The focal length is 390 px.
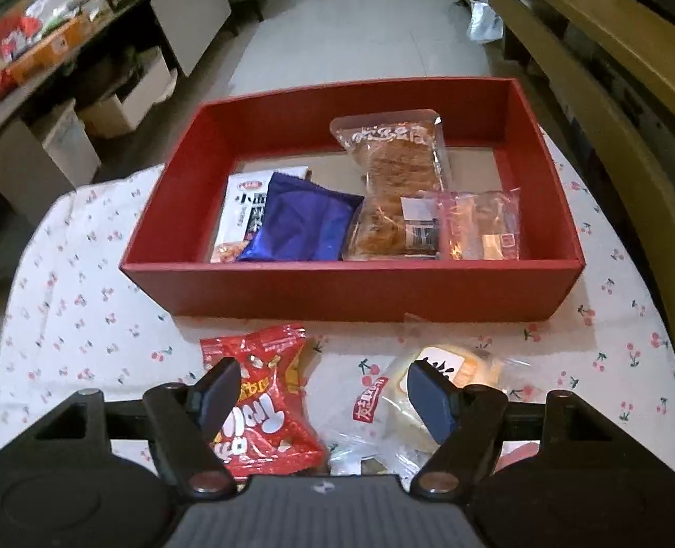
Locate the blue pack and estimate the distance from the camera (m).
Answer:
(301, 227), 0.275 m

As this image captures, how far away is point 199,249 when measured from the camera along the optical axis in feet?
1.050

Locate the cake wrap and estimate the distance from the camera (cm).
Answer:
(393, 149), 28.7 cm

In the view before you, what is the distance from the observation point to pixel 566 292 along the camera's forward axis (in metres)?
0.205

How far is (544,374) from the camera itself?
0.219m

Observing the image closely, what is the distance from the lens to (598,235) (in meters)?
0.265

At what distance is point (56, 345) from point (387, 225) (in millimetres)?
317

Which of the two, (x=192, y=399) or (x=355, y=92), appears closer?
(x=192, y=399)

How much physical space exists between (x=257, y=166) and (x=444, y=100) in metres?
0.187

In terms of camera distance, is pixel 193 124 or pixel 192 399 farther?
pixel 193 124

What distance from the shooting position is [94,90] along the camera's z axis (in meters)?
0.731

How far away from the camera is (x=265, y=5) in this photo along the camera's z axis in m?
1.567

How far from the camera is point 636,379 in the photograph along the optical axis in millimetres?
201

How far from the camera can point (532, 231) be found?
0.255 metres

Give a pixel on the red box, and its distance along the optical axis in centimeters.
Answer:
(351, 287), 22.2 centimeters

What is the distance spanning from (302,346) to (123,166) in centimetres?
72.2

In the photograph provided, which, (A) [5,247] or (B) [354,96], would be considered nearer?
(B) [354,96]

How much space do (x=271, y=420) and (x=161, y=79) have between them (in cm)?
96.4

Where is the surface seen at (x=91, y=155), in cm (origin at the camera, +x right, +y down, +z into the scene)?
(-53.1, -26.0, 69.8)

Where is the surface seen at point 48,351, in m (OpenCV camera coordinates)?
(-0.275, 0.074, 0.292)
